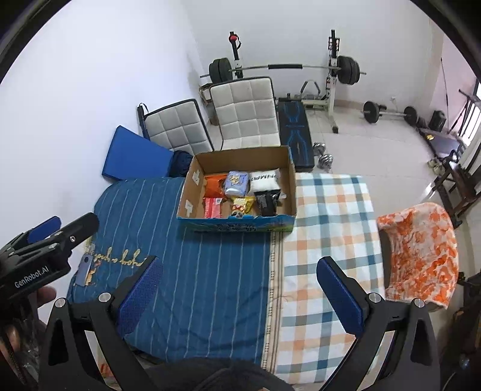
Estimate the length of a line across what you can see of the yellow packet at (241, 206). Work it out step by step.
Actual size ~ 5.7 cm
Opposite edges: (232, 206), (251, 207)
Size in pixels = sqrt((251 - 232)**2 + (207 - 206)**2) = 19 px
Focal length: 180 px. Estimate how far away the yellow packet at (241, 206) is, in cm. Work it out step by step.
Depth = focal length * actual size / size in pixels = 180 * 5.7 / 19 = 54.0 cm
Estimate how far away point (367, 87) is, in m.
1.482
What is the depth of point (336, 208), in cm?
52.2
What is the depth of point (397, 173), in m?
1.257
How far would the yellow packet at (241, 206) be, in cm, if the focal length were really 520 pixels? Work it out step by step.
Depth = focal length * actual size / size in pixels = 520 * 5.7 / 19 = 156.0 cm
